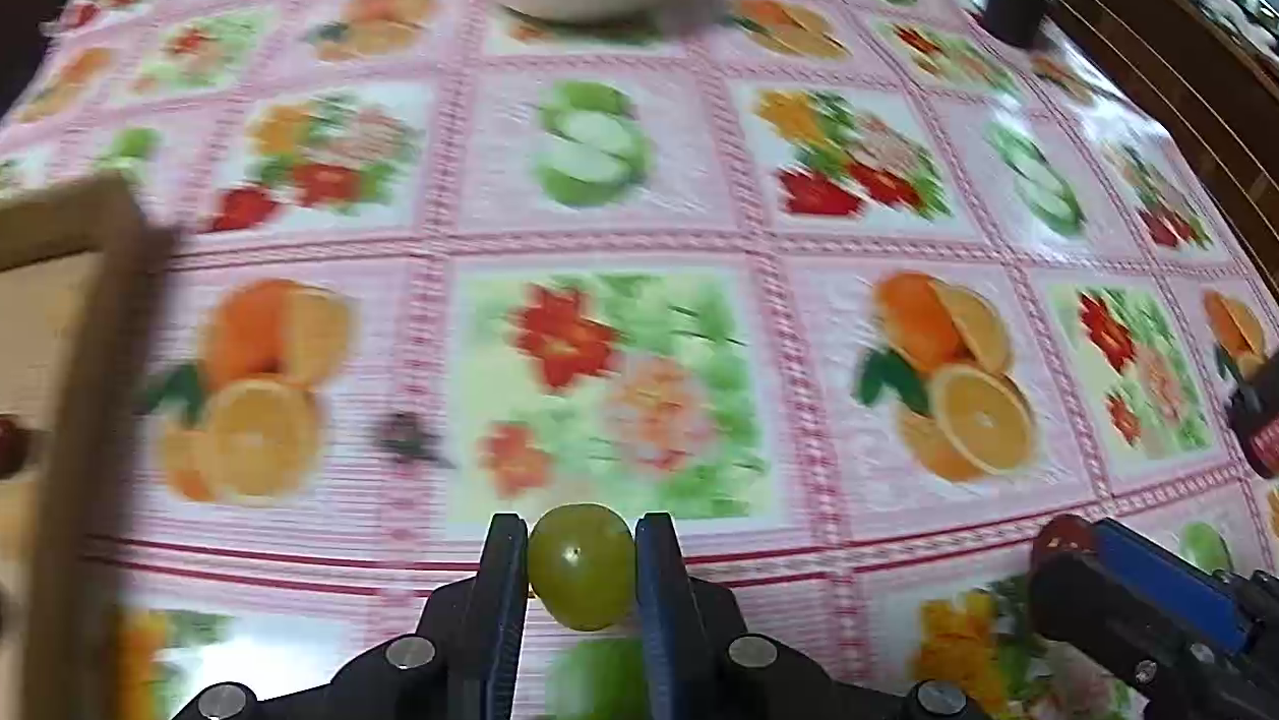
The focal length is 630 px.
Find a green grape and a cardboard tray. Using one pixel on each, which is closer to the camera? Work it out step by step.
Green grape: pixel (579, 550), depth ≈ 12.0 cm
Cardboard tray: pixel (48, 358), depth ≈ 18.6 cm
Depths: 12.0 < 18.6
Answer: green grape
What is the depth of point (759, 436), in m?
0.185
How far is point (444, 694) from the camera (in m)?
0.076
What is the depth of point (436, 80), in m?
0.280
